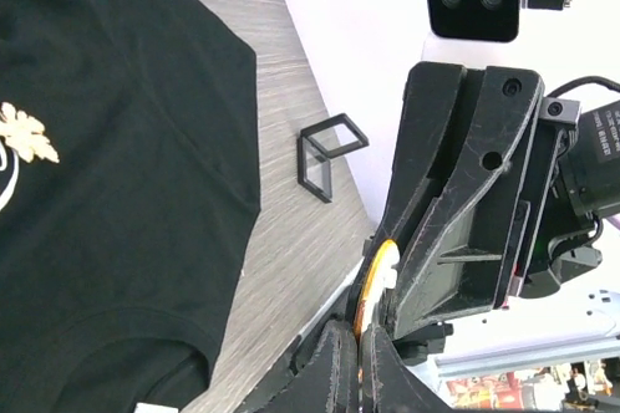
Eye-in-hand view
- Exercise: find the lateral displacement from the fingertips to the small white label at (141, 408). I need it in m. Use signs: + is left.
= 0.15
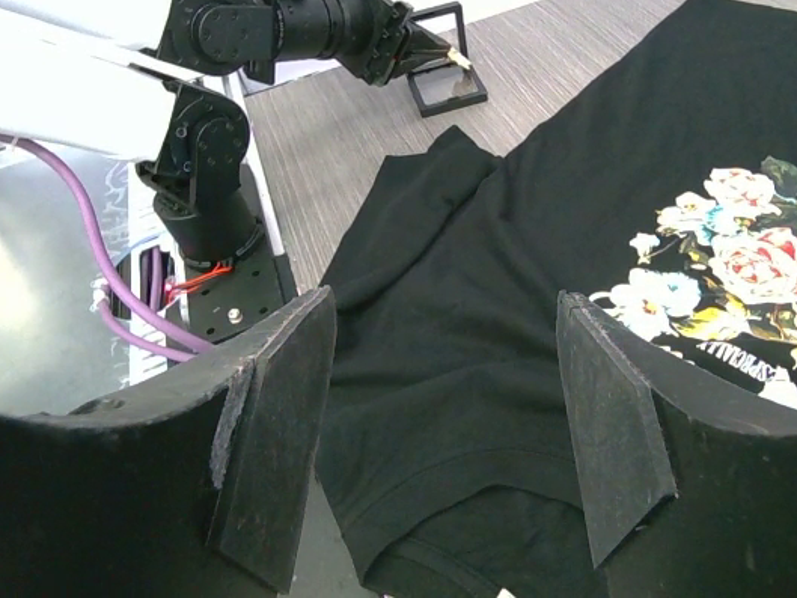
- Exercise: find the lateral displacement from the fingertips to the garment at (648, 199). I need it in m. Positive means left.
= -0.15
